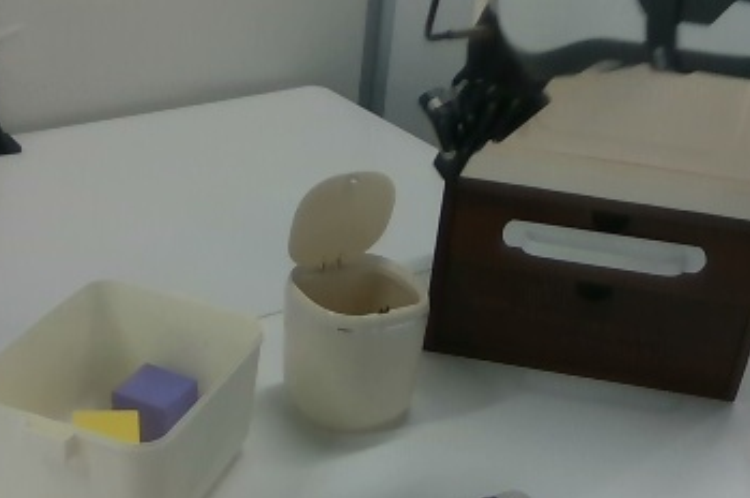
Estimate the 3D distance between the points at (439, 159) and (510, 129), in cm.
6.6
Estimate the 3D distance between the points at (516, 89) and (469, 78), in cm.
4.0
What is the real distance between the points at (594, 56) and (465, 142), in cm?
28.6
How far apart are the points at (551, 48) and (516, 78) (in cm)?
18.5
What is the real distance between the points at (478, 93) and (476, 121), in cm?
3.2
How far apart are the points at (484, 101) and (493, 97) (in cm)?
0.8
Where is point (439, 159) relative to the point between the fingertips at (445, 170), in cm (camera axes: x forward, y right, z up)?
-1.7, -0.7, 0.6
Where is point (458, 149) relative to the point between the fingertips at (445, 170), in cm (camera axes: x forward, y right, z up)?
-4.6, 0.7, 1.0
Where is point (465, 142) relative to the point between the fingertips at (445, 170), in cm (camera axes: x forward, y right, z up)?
-5.1, 1.3, 1.4
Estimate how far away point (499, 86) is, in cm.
102.9
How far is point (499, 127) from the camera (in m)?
1.100
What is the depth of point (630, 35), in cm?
79.1
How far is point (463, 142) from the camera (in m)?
1.103
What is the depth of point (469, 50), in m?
1.040
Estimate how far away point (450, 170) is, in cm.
113.7
